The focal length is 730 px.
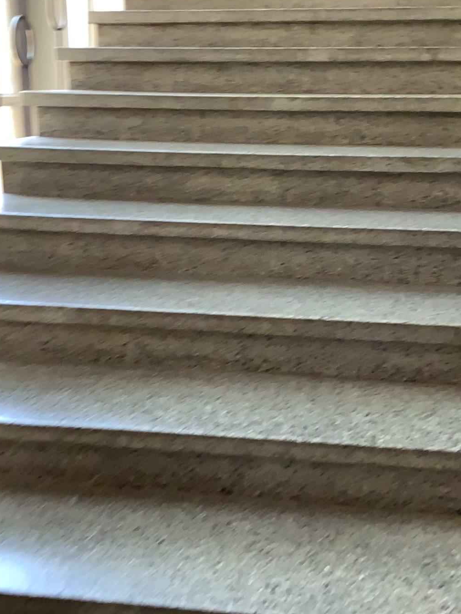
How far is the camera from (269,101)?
8.24 feet

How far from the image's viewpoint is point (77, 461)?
60.0 inches

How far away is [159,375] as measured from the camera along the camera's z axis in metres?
1.73

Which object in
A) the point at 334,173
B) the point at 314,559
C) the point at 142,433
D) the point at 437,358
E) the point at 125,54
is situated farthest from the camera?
the point at 125,54

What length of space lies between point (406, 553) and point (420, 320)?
0.54 meters

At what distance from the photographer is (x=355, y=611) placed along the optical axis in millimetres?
1206

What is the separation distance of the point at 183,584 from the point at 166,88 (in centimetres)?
184

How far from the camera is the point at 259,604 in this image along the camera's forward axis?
1.22 meters

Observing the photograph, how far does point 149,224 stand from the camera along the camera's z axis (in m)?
1.98

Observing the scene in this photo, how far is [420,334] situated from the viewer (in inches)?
65.6

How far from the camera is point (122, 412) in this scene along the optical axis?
5.13 ft

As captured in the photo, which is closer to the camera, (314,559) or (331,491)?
(314,559)

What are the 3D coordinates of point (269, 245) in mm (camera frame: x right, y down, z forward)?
(106, -168, 1971)

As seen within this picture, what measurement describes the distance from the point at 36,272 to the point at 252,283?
606mm

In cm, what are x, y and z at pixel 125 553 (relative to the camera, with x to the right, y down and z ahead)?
(-19, 45, 135)

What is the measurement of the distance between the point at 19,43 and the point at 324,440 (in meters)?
1.90

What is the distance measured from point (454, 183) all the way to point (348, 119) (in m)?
0.50

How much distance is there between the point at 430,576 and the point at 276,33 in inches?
87.0

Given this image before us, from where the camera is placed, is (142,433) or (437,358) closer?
(142,433)

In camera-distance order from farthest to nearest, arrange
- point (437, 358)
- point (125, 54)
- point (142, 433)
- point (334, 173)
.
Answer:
point (125, 54)
point (334, 173)
point (437, 358)
point (142, 433)

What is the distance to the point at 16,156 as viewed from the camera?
227 centimetres

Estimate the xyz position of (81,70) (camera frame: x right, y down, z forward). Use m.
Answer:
(-0.57, -0.90, 2.75)
